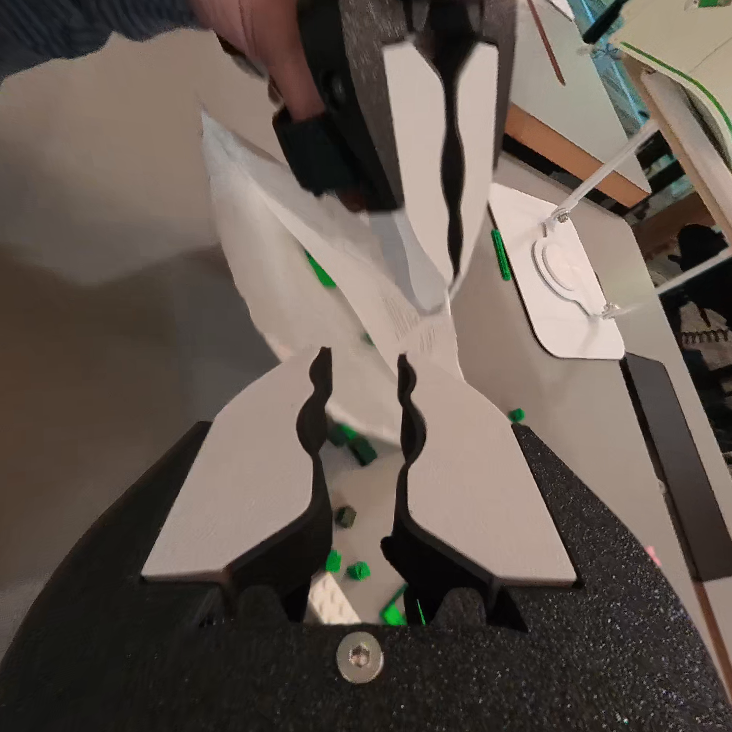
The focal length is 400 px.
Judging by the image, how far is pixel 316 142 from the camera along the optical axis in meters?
0.13

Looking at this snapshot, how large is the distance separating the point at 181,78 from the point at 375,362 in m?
0.29

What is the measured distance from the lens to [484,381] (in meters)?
0.34

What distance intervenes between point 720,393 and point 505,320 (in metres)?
1.89

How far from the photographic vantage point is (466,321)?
1.186 ft

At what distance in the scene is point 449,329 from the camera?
0.17 metres

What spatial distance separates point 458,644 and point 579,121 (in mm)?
732

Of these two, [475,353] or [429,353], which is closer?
[429,353]

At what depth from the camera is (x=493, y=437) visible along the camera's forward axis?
8.9 centimetres

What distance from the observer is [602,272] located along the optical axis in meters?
0.55

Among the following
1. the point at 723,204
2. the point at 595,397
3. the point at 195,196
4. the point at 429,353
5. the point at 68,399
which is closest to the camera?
the point at 429,353

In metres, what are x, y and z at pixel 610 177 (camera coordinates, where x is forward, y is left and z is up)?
(0.594, -0.357, 0.273)

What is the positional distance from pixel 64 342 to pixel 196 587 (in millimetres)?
192

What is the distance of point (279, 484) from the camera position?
0.08 metres

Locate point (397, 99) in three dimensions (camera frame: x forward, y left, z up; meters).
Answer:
(0.115, -0.009, 0.074)

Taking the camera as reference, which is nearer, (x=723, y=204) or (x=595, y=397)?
(x=723, y=204)

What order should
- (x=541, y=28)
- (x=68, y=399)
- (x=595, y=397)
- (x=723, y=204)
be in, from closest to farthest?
(x=68, y=399) < (x=723, y=204) < (x=595, y=397) < (x=541, y=28)

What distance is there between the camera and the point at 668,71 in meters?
0.33

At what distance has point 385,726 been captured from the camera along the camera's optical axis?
4.2 cm

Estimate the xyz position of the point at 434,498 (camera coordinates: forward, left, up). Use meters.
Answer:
(0.074, -0.013, -0.025)

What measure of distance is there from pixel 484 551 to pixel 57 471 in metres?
0.19

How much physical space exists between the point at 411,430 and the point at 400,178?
0.252 ft
